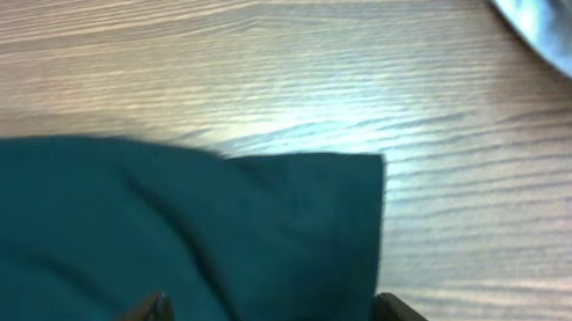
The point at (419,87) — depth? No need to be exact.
about 11in
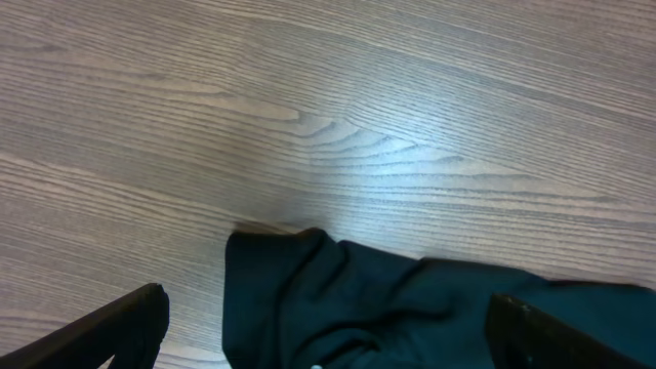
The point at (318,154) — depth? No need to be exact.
about 14in
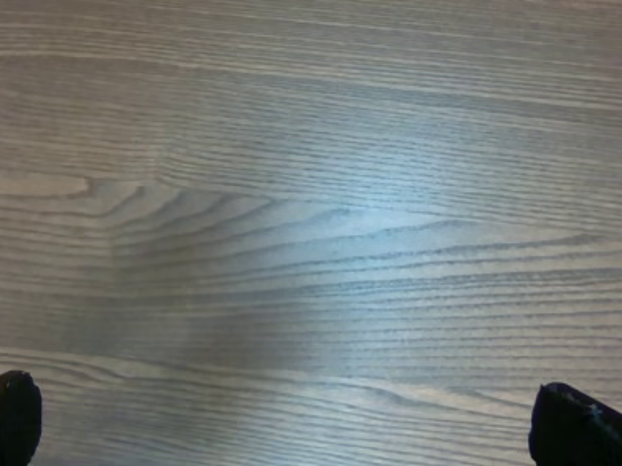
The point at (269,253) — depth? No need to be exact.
about 14in
